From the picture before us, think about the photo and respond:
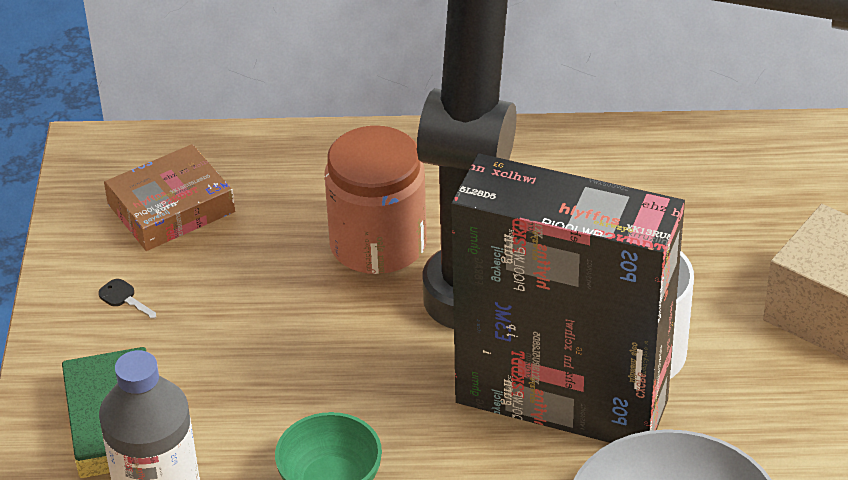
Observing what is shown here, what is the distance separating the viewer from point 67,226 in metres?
1.837

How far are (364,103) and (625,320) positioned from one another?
79.5cm

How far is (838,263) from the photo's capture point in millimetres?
1682

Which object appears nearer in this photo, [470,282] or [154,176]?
[470,282]

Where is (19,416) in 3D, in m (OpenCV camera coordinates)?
(-0.322, 0.141, 1.678)

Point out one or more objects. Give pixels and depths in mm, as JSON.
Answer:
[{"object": "key", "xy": [122, 296], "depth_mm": 1768}, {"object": "jar", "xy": [375, 200], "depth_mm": 1723}]

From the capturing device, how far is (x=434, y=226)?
1826mm

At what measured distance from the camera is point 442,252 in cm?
171.0

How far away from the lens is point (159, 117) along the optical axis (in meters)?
2.296

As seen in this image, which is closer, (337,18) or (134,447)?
(134,447)

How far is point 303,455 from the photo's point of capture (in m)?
1.629

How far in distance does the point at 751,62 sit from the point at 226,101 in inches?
22.24

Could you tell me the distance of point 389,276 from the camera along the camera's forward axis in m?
1.783

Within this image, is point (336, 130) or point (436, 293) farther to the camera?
point (336, 130)

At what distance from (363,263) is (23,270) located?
0.959ft

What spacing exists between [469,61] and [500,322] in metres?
0.198

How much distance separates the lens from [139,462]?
1526 mm

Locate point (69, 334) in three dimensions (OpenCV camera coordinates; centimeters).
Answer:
(-29.3, 7.8, 174.2)
